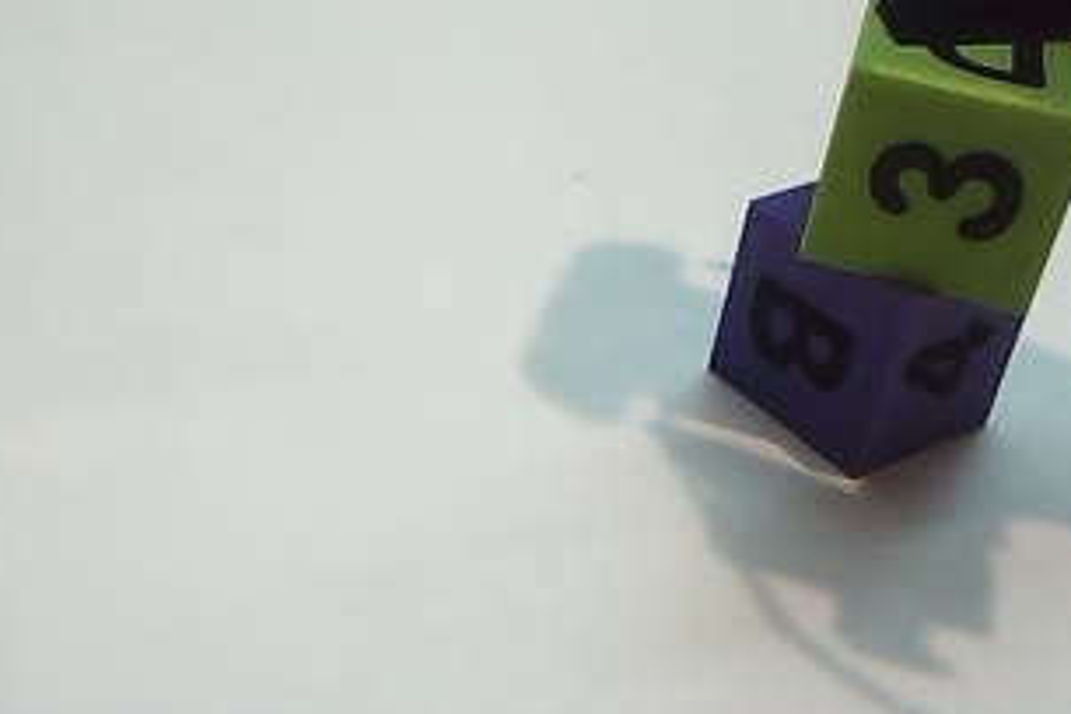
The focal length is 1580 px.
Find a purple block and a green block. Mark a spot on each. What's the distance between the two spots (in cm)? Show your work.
Purple block: pixel (873, 369), depth ≈ 36.3 cm
Green block: pixel (960, 141), depth ≈ 33.8 cm
Gap in the image plane ≈ 5.2 cm
Depth gap = 36.3 - 33.8 = 2.5 cm
Straight-line distance = √(gap in the image plane² + depth gap²) = √(5.2² + 2.5²) = 5.8 cm
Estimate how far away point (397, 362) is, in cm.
39.8
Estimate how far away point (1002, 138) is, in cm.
33.4
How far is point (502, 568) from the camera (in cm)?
33.7
